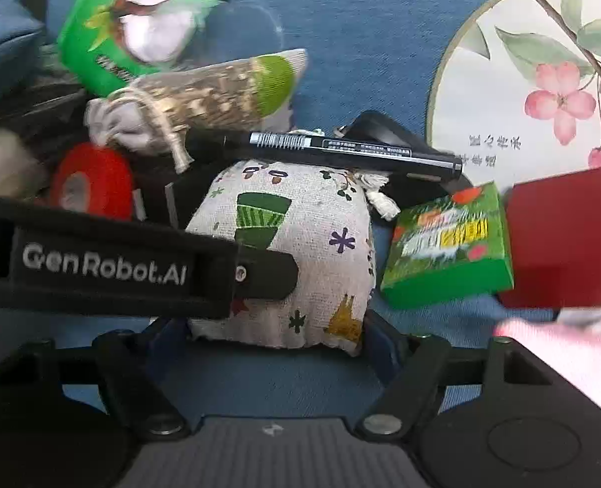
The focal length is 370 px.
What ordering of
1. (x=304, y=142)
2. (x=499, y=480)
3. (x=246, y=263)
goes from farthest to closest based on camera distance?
(x=304, y=142)
(x=246, y=263)
(x=499, y=480)

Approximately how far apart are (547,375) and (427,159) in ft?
0.414

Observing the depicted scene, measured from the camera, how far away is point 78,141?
0.852ft

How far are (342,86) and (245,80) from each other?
7.1cm

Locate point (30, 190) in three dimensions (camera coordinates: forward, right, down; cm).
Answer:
(23.8, -21.5, -4.1)

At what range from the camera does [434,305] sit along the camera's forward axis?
0.176m

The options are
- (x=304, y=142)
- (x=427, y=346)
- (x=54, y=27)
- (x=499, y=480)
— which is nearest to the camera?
(x=499, y=480)

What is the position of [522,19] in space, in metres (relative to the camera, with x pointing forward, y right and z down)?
(0.151, 0.126, -0.122)

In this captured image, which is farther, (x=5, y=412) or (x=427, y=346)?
(x=427, y=346)

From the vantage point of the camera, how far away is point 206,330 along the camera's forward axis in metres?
0.138

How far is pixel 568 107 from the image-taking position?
0.521 ft

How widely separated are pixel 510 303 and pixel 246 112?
0.562 ft

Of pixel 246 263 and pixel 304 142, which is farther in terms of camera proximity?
pixel 304 142

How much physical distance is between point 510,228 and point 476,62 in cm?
9.5

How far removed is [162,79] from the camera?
7.34 inches

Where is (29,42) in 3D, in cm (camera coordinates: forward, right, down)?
(14.2, -14.8, -11.1)

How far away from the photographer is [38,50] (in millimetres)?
162

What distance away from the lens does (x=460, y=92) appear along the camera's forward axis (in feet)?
0.621

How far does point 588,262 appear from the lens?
12.5 centimetres

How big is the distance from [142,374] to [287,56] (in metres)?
0.173

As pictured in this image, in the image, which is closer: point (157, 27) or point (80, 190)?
point (80, 190)

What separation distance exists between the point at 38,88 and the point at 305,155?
0.213 metres

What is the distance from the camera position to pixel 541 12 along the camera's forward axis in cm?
14.3
